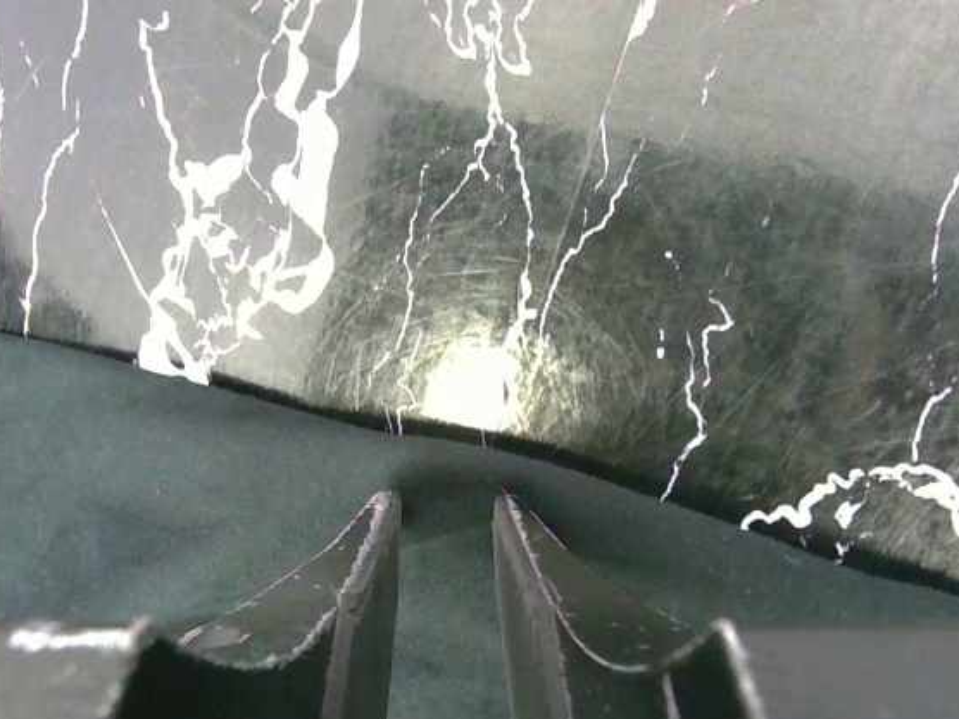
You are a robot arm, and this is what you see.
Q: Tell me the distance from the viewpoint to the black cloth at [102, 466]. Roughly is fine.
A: Estimated at 201 millimetres.
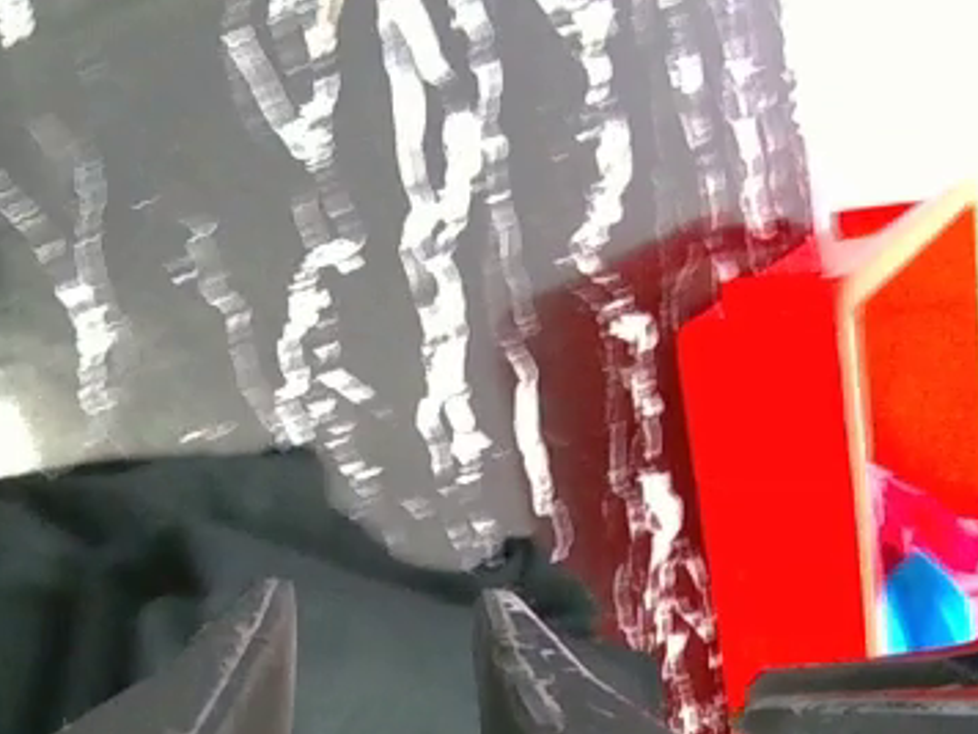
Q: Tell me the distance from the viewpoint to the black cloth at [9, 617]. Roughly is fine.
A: Estimated at 217 millimetres.
